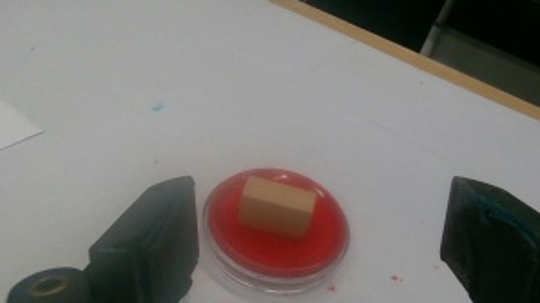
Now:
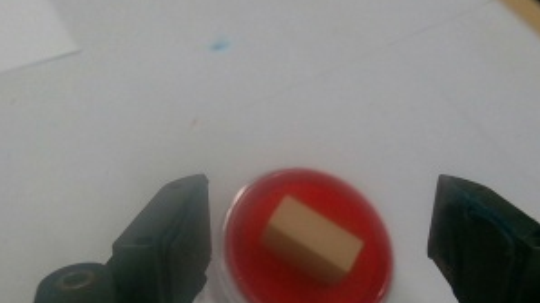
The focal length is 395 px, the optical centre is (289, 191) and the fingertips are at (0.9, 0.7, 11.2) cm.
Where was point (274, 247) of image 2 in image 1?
[250, 220]
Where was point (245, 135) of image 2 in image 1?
[200, 159]
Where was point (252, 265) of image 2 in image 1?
[238, 239]
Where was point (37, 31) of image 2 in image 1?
[3, 125]
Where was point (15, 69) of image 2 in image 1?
out of view
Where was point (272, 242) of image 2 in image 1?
[248, 211]
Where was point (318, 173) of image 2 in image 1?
[267, 167]
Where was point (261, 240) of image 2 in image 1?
[239, 218]
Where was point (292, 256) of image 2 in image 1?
[267, 218]
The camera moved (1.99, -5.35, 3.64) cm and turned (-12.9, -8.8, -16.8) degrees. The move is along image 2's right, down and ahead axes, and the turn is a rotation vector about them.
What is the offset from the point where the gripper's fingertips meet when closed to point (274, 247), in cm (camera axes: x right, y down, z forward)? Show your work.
Match in image 1: (250, 220)
Lens distortion: small
Corrected for the turn = (250, 220) rotated by (12.9, 8.8, 16.8) degrees = (316, 128)
Shift in y = 128 - 247 = -119 px
Pixels from centre = 128 - 191 = -63 px
Depth = (focal length * move down - pixels from centre * move ahead) / shift = (395 * (-5.35) - (-63) * 3.64) / (-119) = (-2113.25 - (-229.32)) / (-119) = -1883.93 / (-119) = 15.8 cm
Right of the camera = (x - centre x) * depth / focal length = (274 - 289) * 15.8 / 395 = -0.6 cm
Down from the camera = (y - centre y) * depth / focal length = (247 - 191) * 15.8 / 395 = 2.2 cm
Offset = (right, down, depth) - fingertips = (-0.6, 2.2, 15.8) - (0.9, 0.7, 11.2) = (-1.5, 1.5, 4.6) cm
Between the fingers? no
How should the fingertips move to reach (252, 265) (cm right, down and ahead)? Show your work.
Match in image 1: (238, 239)
Lens distortion: small
Corrected for the turn = (238, 239) rotated by (12.9, 8.8, 16.8) degrees = (300, 143)
Shift in y = 143 - 265 = -122 px
Pixels from centre = 143 - 191 = -48 px
Depth = (focal length * move down - pixels from centre * move ahead) / shift = (395 * (-5.35) - (-48) * 3.64) / (-122) = (-2113.25 - (-174.72)) / (-122) = -1938.53 / (-122) = 15.9 cm
Right of the camera = (x - centre x) * depth / focal length = (252 - 289) * 15.9 / 395 = -1.5 cm
Down from the camera = (y - centre y) * depth / focal length = (265 - 191) * 15.9 / 395 = 3.0 cm
Offset = (right, down, depth) - fingertips = (-1.5, 3.0, 15.9) - (0.9, 0.7, 11.2) = (-2.4, 2.3, 4.7) cm
Between the fingers? no
